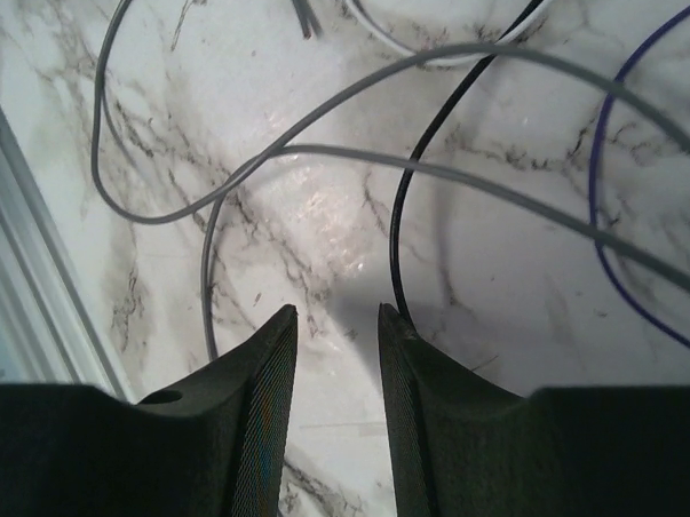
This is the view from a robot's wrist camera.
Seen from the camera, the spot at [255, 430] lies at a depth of 3.0 inches.
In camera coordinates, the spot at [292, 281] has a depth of 6.6 inches.
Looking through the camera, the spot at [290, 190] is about 6.4 inches away.
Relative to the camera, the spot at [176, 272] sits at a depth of 7.6 inches.
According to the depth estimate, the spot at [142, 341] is 8.2 inches from the camera.
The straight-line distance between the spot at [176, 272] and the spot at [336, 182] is 3.4 inches.
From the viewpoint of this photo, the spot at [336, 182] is 6.1 inches away.
